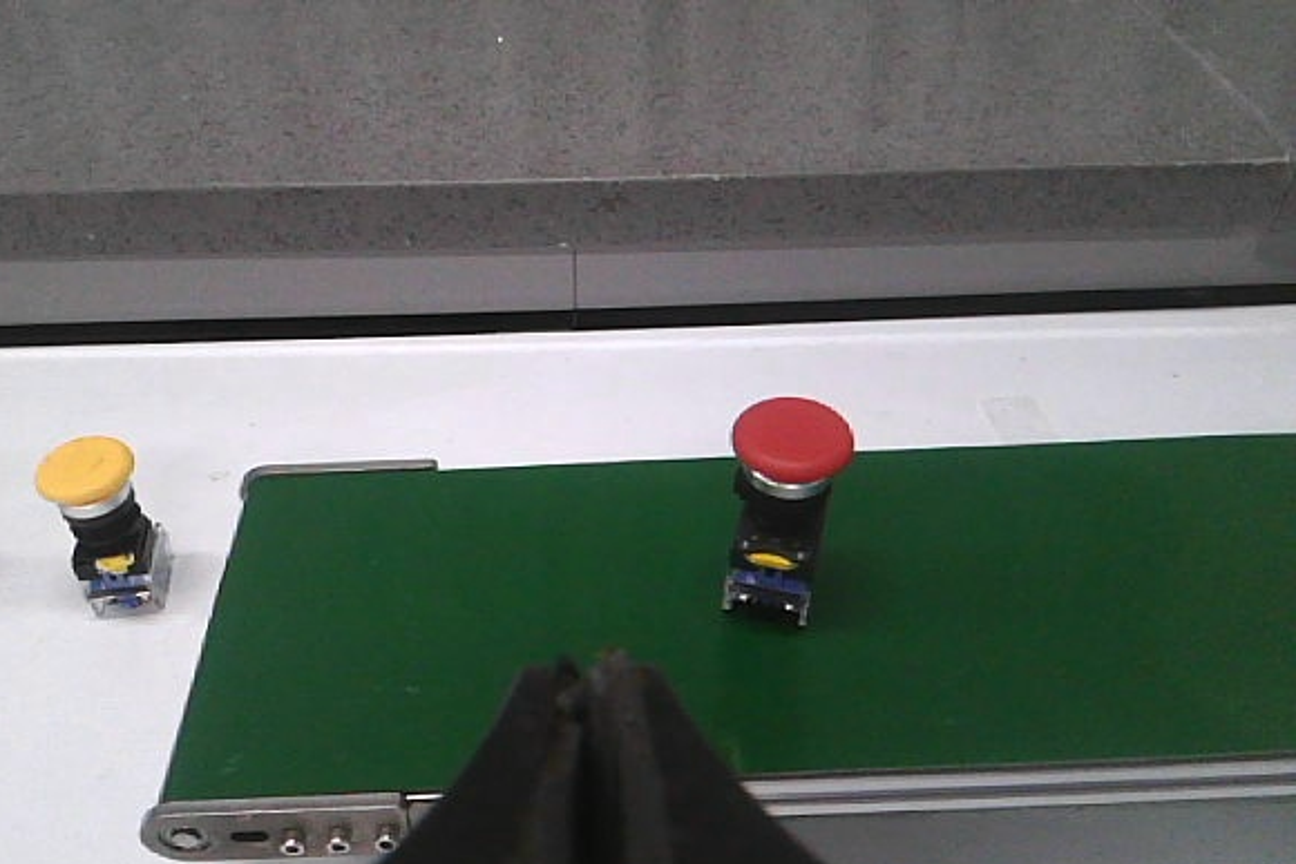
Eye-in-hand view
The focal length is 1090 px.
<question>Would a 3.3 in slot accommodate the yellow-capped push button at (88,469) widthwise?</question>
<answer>Yes.</answer>
